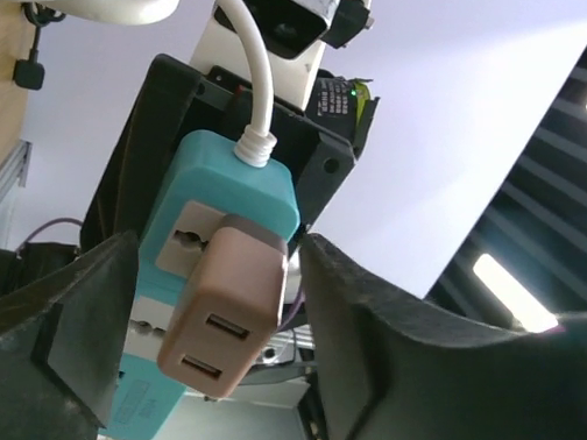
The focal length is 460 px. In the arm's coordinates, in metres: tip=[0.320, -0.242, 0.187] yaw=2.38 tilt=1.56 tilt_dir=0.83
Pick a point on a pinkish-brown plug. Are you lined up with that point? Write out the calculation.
Pinkish-brown plug: at (224, 305)
Where the gripper would land if it went straight down: (218, 238)
Offset right in the image ≈ 0.003 m
Offset up in the image ≈ 0.025 m (as if seen from straight overhead; perspective puts the point's pixel below the landing spot)
Image right, in the arm's axes = (cos(yaw), sin(yaw)) = (cos(2.38), sin(2.38)) = (-0.724, 0.690)
Image up, in the arm's axes = (-sin(yaw), cos(yaw)) = (-0.690, -0.724)
Move = offset right × image right + offset up × image up = 0.003 × (-0.724, 0.690) + 0.025 × (-0.690, -0.724) = (-0.019, -0.016) m
New position = tip + move = (0.320, -0.242) + (-0.019, -0.016) = (0.301, -0.258) m
Distance to move = √((-0.019)² + (-0.016)²) = 0.025 m
Lined up (within 0.02 m)? 0.025 ≥ 0.02, so no
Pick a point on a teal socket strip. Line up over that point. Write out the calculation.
Teal socket strip: at (210, 190)
Where the gripper would land if it went straight down: (218, 238)
Offset right in the image ≈ 0.000 m
Offset up in the image ≈ -0.020 m (as if seen from straight overhead; perspective puts the point's pixel above the landing spot)
Image right, in the arm's axes = (cos(yaw), sin(yaw)) = (cos(2.38), sin(2.38)) = (-0.724, 0.690)
Image up, in the arm's axes = (-sin(yaw), cos(yaw)) = (-0.690, -0.724)
Move = offset right × image right + offset up × image up = 0.000 × (-0.724, 0.690) + (-0.020) × (-0.690, -0.724) = (0.014, 0.014) m
New position = tip + move = (0.320, -0.242) + (0.014, 0.014) = (0.334, -0.228) m
Distance to move = √(0.014² + 0.014²) = 0.01980 m
Lined up before moving (within 0.02 m)? 0.01980 < 0.02, so yes
